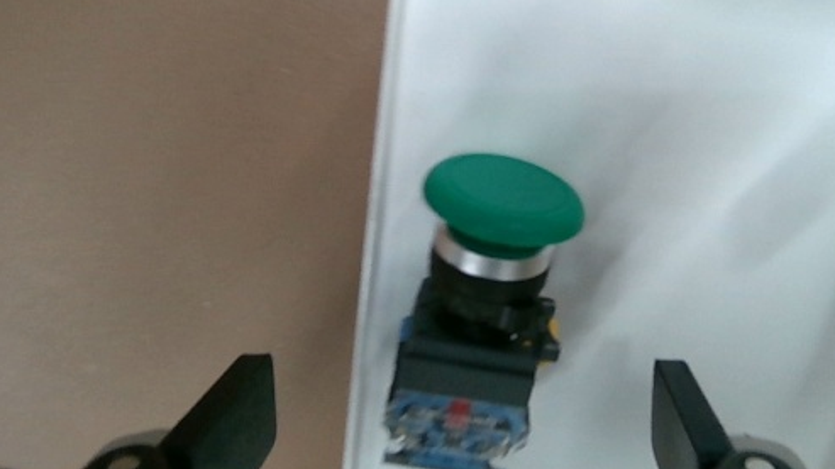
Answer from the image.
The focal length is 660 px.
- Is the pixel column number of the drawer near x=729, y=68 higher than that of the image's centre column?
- Yes
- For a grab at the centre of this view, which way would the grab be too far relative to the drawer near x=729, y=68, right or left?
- Left
